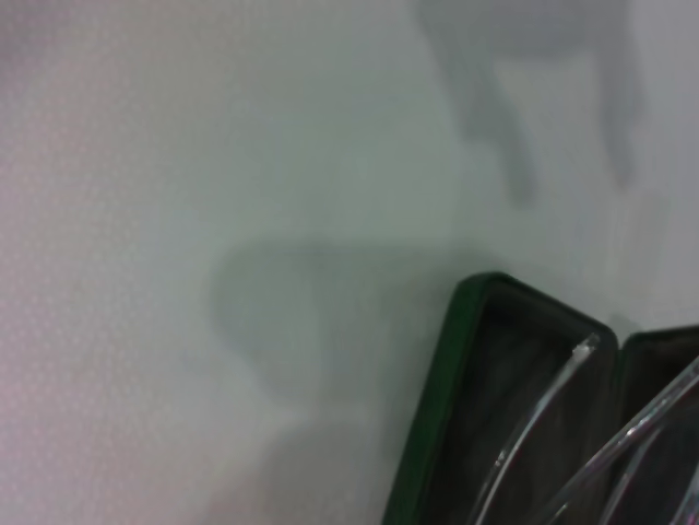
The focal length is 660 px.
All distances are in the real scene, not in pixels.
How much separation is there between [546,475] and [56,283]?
0.147 metres

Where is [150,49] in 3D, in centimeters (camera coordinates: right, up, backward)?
(-5.0, 5.2, -16.1)

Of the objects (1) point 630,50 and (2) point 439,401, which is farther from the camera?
(1) point 630,50

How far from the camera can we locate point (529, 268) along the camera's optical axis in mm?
217

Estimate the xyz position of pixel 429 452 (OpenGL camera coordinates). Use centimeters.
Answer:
(2.0, -5.1, -18.2)

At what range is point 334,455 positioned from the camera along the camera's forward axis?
179mm

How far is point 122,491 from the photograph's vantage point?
0.153 metres

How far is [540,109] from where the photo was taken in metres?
0.223

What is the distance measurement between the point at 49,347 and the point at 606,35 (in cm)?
20.9

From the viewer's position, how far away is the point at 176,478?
0.159 metres

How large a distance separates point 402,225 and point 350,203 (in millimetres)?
18

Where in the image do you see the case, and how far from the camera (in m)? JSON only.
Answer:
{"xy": [437, 416], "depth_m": 0.185}

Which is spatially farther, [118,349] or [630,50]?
[630,50]

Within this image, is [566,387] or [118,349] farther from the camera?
[566,387]

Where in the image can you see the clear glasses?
(534, 418)

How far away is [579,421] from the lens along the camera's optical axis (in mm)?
207

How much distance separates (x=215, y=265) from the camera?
0.166 meters

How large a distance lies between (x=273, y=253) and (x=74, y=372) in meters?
0.055

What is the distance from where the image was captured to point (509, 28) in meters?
0.218
